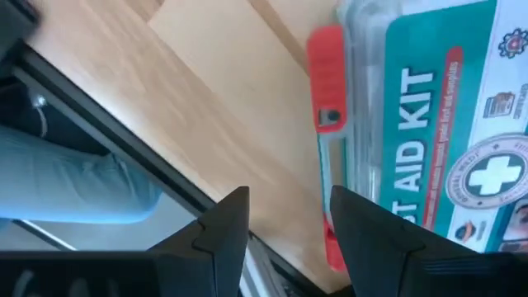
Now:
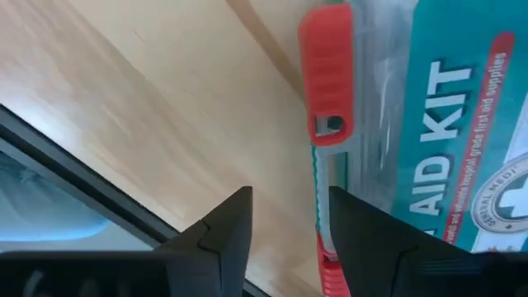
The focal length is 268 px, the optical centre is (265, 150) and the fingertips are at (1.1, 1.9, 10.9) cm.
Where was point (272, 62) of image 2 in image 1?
[296, 61]
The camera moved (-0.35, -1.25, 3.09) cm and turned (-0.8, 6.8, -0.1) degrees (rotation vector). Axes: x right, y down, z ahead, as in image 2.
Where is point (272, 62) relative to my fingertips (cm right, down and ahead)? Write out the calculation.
In image 1: (296, 61)
Lens distortion: small
Without the rotation = (296, 61) rotated by (0.8, -6.8, 0.1) degrees = (264, 57)
Disparity in x = 264 − 272 = -8 px, too small to triangulate
Depth ≈ 12.1 cm
Right of the camera = (x − centre x) × depth ÷ focal length = (272 − 265) × 12.1 ÷ 268 = 0.3 cm
Down from the camera = (y − centre y) × depth ÷ focal length = (62 − 150) × 12.1 ÷ 268 = -4.0 cm
From the fingertips = (right, down, depth) − fingertips = (0.3, -4.0, 12.1) − (1.1, 1.9, 10.9) = (-0.8, -5.9, 1.2) cm
Between the fingers? no
